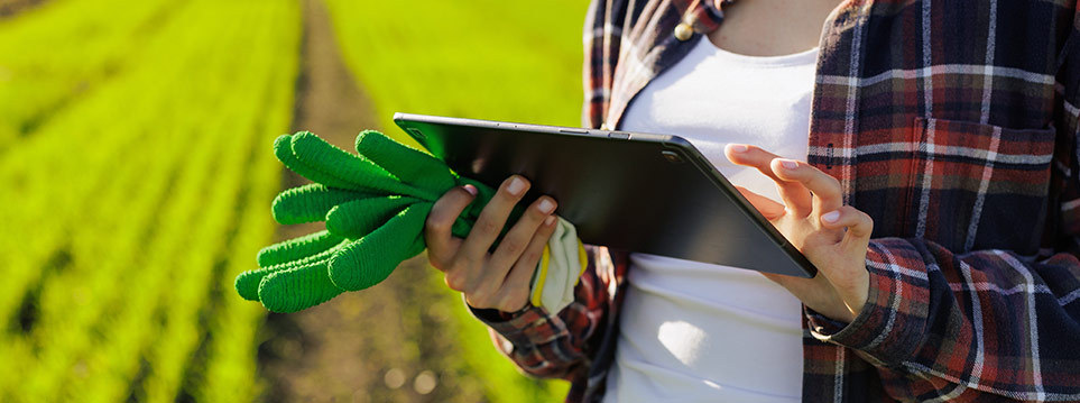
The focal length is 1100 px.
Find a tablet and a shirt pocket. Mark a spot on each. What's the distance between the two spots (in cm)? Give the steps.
Tablet: pixel (619, 188), depth ≈ 63.7 cm
Shirt pocket: pixel (979, 184), depth ≈ 66.3 cm
Offset in the image plane ≈ 21.9 cm
Depth offset = 66.3 - 63.7 = 2.6 cm
Straight-line distance = sqrt(offset in the image plane^2 + depth offset^2) = sqrt(21.9^2 + 2.6^2) = 22.1 cm
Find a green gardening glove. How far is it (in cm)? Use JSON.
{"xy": [374, 225], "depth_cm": 67.7}
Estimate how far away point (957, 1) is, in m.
0.67
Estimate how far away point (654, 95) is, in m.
0.76
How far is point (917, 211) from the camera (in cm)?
66.6
